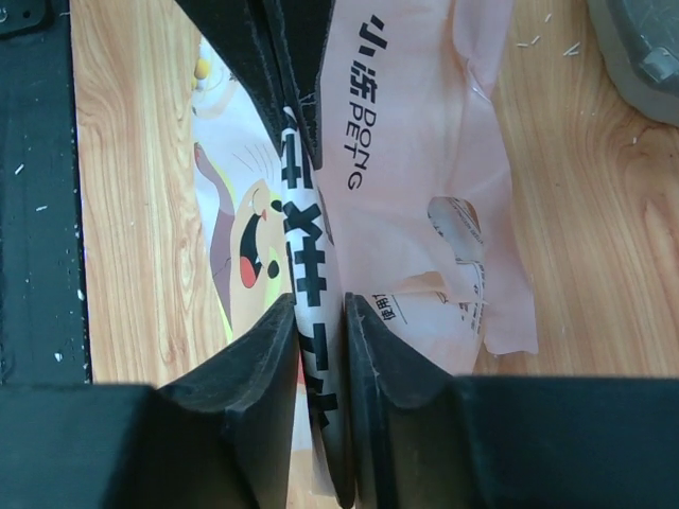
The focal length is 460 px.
Q: Estimate how far from the lens point [428, 268] is. (Unit: centimetres) Number only.
A: 16.2
Q: How much distance separates the camera from point [222, 22], in centimetres? Number only.
A: 10.2
Q: closest to cam between point [198, 349] and point [624, 82]?
A: point [624, 82]
